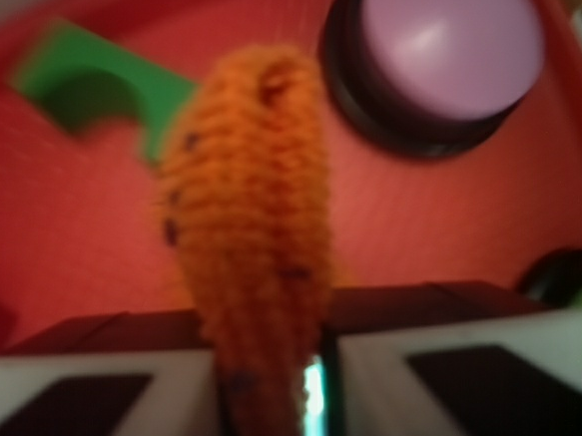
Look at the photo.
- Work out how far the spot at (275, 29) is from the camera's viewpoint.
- Somewhere near 136 mm.
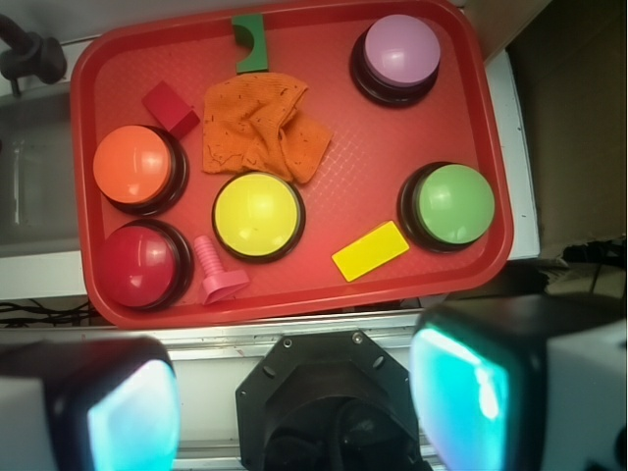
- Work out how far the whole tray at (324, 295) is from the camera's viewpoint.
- Somewhere near 300 mm.
